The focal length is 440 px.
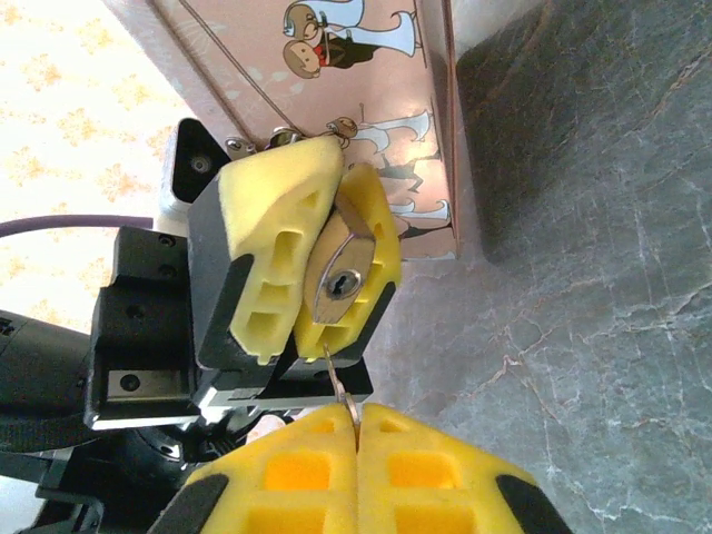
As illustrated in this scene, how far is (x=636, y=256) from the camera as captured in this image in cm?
15.0

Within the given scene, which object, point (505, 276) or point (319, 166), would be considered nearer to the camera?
point (319, 166)

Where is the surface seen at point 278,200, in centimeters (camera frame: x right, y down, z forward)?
(-2.1, -1.6, 10.9)

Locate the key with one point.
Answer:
[340,393]

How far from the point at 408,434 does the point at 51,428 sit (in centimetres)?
17.3

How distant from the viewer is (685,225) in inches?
5.27

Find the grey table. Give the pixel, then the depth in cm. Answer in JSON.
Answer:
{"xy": [579, 278], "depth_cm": 17.4}

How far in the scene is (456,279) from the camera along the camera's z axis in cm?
27.8

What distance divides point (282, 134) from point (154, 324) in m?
0.08

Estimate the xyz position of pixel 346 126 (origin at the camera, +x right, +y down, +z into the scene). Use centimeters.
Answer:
(-0.5, -4.6, 14.4)

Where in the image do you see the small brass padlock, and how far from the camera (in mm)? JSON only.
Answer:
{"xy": [339, 280], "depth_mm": 116}

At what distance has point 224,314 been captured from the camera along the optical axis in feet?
0.38

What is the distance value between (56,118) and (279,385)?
2.261ft

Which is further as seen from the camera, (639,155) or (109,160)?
(109,160)

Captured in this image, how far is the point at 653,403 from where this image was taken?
13.6 centimetres

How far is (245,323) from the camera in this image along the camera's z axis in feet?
0.40

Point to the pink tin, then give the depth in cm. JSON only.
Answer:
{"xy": [367, 100], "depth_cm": 13.4}

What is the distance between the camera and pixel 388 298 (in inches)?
5.59

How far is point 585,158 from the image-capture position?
0.592ft

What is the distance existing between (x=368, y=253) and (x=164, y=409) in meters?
0.09

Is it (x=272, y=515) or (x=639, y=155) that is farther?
(x=639, y=155)
